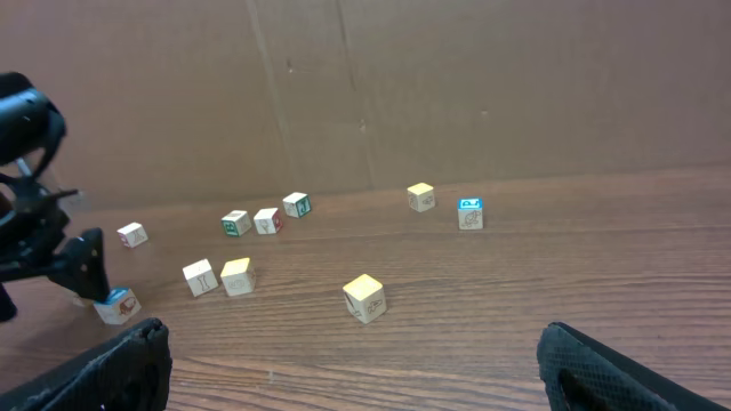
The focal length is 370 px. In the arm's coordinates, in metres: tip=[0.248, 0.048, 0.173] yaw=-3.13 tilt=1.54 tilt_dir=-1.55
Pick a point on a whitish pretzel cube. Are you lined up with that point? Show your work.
Whitish pretzel cube: pixel (363, 292)
Where the gripper would land if lowered vertically: below the image
Gap right in the image: about -0.029 m
Gap up in the image: about 0.211 m
Image right, in the arm's axes = (cos(yaw), sin(yaw)) = (cos(-3.13), sin(-3.13)) = (-1.000, -0.012)
Image up, in the arm's axes = (-sin(yaw), cos(yaw)) = (0.012, -1.000)
Move = gap right * image right + gap up * image up = -0.029 * (-1.000, -0.012) + 0.211 * (0.012, -1.000) = (0.032, -0.211) m
Target = tip + move = (0.248, 0.048) + (0.032, -0.211) = (0.280, -0.163) m
Length of the move = sqrt(0.032^2 + (-0.211)^2) = 0.213 m
Lined up (within 0.02 m)? 0.213 >= 0.02, so no
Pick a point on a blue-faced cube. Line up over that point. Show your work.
Blue-faced cube: pixel (471, 204)
Where the gripper would land if lowered vertically: below the image
Gap right in the image: about 0.109 m
Gap up in the image: about 0.353 m
Image right, in the arm's axes = (cos(yaw), sin(yaw)) = (cos(-3.13), sin(-3.13)) = (-1.000, -0.012)
Image up, in the arm's axes = (-sin(yaw), cos(yaw)) = (0.012, -1.000)
Move = gap right * image right + gap up * image up = 0.109 * (-1.000, -0.012) + 0.353 * (0.012, -1.000) = (-0.105, -0.354) m
Target = tip + move = (0.248, 0.048) + (-0.105, -0.354) = (0.143, -0.306) m
Length of the move = sqrt((-0.105)^2 + (-0.354)^2) = 0.369 m
Lined up already (within 0.02 m)? 0.369 >= 0.02, so no
